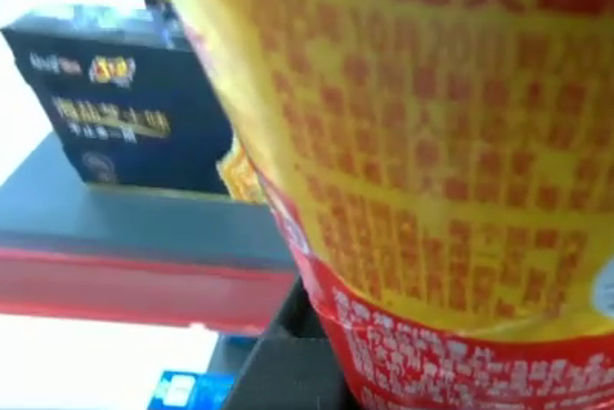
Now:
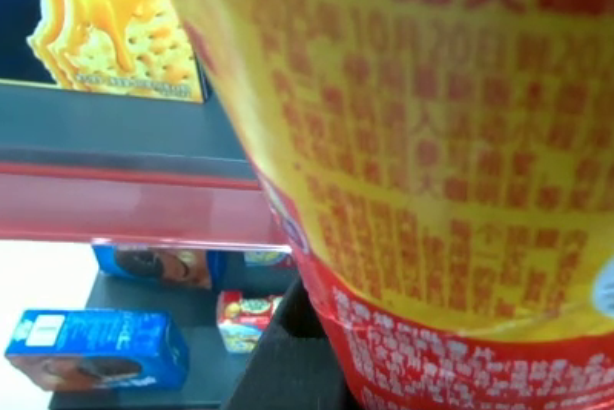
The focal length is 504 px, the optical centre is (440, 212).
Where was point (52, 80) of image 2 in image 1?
[229, 195]
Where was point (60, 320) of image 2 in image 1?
[191, 381]
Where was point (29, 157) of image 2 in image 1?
[211, 262]
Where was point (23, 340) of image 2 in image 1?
[161, 398]
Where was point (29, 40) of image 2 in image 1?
[219, 166]
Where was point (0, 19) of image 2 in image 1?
[202, 152]
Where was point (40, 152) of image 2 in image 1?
[219, 258]
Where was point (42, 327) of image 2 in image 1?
[177, 388]
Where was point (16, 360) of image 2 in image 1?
out of view
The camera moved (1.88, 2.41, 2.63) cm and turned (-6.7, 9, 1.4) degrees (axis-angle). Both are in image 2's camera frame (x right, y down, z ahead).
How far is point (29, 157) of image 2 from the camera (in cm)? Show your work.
Match in image 1: (211, 262)
Lens distortion: small
With the camera's turn undone = (211, 262) rotated by (6.7, -9, -1.4) degrees = (110, 212)
Parallax in x = 110 - 29 = 81 px
Pixels from centre = 110 - 440 = -330 px
Depth = (focal length * move right - pixels from centre * move ahead) / parallax = (504 * 1.88 - (-330) * 2.63) / 81 = (947.52 - (-867.9)) / 81 = 1815.42 / 81 = 22.4 cm
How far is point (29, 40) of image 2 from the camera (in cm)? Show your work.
Match in image 1: (219, 166)
Lens distortion: small
With the camera's turn undone = (219, 166) rotated by (6.7, -9, -1.4) degrees = (109, 106)
Parallax in x = 109 - 29 = 80 px
Pixels from centre = 109 - 440 = -331 px
Depth = (focal length * move right - pixels from centre * move ahead) / parallax = (504 * 1.88 - (-331) * 2.63) / 80 = (947.52 - (-870.53)) / 80 = 1818.05 / 80 = 22.7 cm
